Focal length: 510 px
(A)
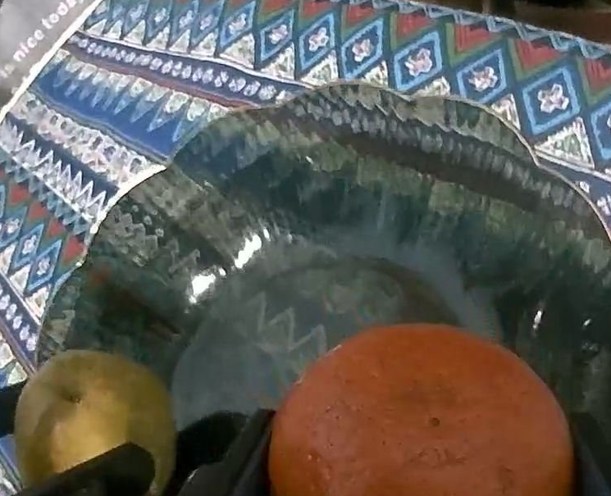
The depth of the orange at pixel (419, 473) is 3.0in.
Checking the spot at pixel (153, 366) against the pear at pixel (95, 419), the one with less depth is the pear at pixel (95, 419).
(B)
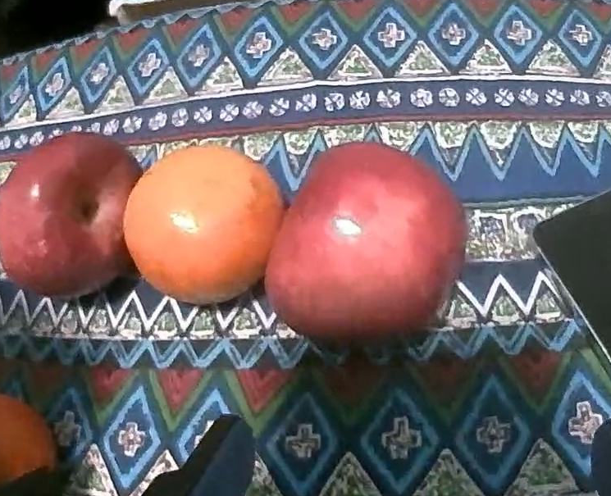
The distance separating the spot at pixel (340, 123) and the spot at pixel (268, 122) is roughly 1.5in.
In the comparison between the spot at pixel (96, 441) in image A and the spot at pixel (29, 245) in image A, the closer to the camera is the spot at pixel (96, 441) in image A.
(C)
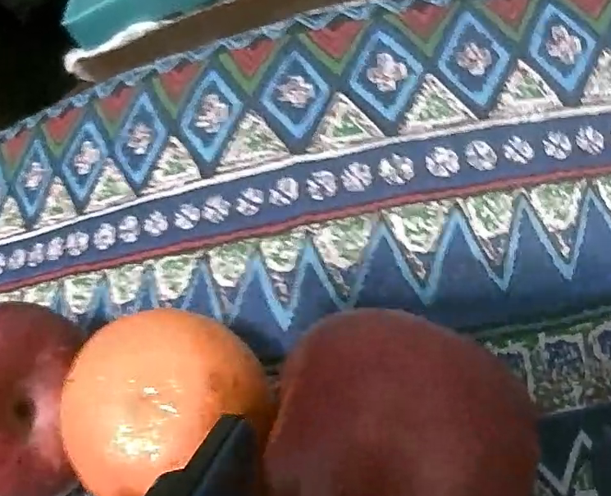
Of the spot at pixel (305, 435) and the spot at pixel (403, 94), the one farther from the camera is the spot at pixel (403, 94).
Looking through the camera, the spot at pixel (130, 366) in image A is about 6.8in away.
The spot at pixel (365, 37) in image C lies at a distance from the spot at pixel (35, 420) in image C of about 7.1in.
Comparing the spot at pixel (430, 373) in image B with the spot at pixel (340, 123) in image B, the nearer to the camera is the spot at pixel (430, 373) in image B.
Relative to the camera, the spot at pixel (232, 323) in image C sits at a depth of 7.0in.
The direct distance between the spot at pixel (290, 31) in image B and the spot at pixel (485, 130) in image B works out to 4.8in.
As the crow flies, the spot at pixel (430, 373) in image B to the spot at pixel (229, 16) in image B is 9.0in.
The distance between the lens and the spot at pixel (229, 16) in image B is 11.0in.
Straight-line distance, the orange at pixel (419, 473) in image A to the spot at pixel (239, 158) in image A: 7.9in.
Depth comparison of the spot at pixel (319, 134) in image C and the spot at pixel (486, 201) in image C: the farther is the spot at pixel (319, 134) in image C.
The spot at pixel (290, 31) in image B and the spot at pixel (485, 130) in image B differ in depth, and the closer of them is the spot at pixel (485, 130) in image B.
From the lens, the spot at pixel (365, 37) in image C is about 7.6in away.
